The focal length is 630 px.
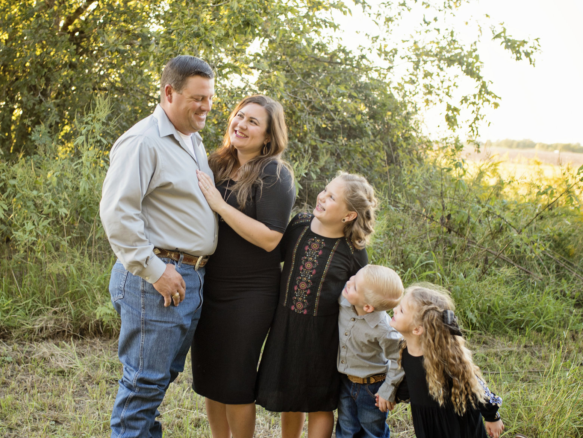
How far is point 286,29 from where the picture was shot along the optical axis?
592 cm

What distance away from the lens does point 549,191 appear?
6.34m

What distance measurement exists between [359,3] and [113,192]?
5.18 metres

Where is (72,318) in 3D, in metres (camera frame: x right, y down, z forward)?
(-1.69, 0.76, 4.73)

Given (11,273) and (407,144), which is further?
(407,144)

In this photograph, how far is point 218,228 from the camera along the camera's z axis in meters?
2.67

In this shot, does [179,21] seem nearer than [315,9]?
Yes

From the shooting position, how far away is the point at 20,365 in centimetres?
414

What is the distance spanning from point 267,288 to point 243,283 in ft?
0.37

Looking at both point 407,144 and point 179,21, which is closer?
point 179,21

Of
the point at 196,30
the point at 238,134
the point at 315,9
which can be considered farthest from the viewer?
the point at 315,9

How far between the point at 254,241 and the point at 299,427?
93 cm

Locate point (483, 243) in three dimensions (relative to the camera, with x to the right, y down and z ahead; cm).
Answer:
(174, 23, 603)

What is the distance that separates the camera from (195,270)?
2.58m

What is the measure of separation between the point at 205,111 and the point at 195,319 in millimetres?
869

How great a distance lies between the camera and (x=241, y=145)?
2733mm

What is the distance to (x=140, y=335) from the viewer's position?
248cm

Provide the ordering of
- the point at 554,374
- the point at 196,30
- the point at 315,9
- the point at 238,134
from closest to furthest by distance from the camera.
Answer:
the point at 238,134
the point at 554,374
the point at 196,30
the point at 315,9

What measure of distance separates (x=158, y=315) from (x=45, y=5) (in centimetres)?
458

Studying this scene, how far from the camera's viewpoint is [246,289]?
8.89 feet

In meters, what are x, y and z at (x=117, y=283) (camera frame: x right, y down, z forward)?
(-0.70, 0.26, 2.51)

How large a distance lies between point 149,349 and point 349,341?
0.85m

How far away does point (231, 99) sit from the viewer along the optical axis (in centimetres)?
591
